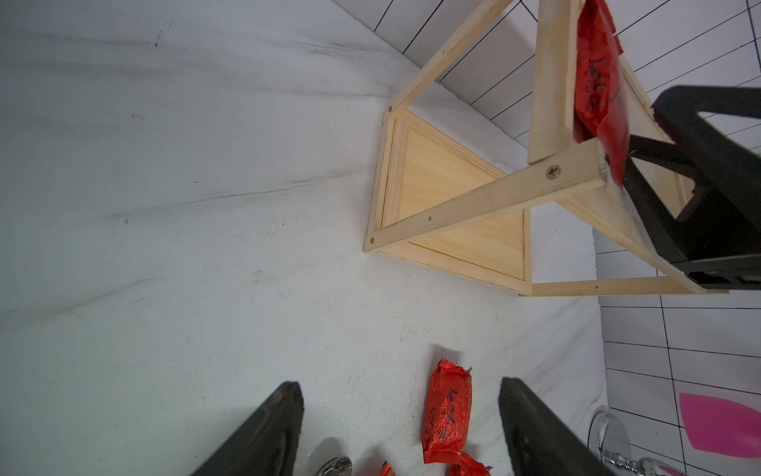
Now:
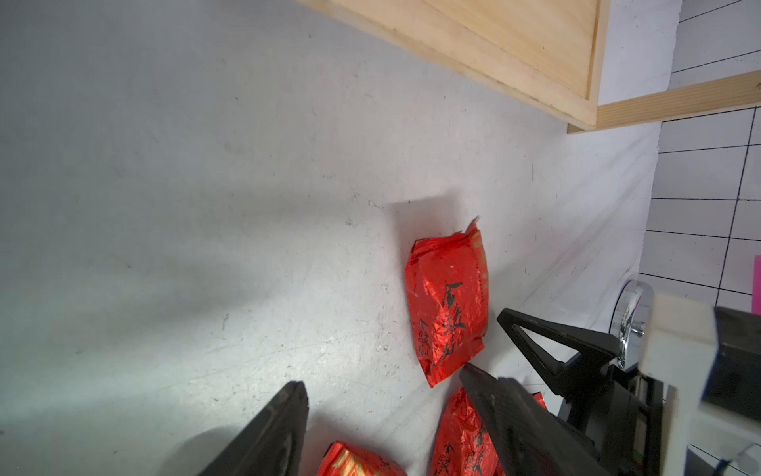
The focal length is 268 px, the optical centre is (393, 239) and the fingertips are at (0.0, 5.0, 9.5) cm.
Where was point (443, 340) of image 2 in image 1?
[441, 423]
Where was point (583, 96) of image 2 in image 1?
[521, 279]
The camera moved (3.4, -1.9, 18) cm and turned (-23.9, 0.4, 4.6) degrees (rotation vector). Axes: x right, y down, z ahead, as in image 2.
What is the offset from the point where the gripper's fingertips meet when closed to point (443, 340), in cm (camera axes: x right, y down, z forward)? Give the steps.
Match in image 1: (441, 423)
Lens distortion: small, but non-square pixels can throw off triangulation
Estimated depth ≈ 15.9 cm
Right of the camera ≈ 3.0 cm
Down from the camera ≈ 5.7 cm
Offset = (right, down, depth) − fingertips = (3.0, 5.7, 15.9) − (0.0, 5.0, 9.5) = (3.0, 0.7, 6.4) cm
If I closed now, would that point be between the fingertips? no
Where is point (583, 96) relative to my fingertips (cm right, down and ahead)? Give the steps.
Match in image 1: (521, 279)
Lens distortion: small
Without the rotation = (521, 279) rotated by (23.9, -0.4, -4.6) degrees = (521, 154)
Disparity in x = 521 − 583 = -62 px
Pixels from centre = 521 − 393 = 128 px
Depth = (focal length × move right − pixels from centre × move ahead) / disparity = (268 × 3.4 − 128 × 18) / (-62) = (911.2 − 2304) / (-62) = -1392.8 / (-62) = 22.5 cm
Right of the camera ≈ 16.0 cm
Down from the camera ≈ -11.2 cm
Offset = (right, down, depth) − fingertips = (16.0, -11.2, 22.5) − (0.0, 5.0, 9.5) = (16.0, -16.2, 13.0) cm
If I closed now, would that point be between the fingertips? no
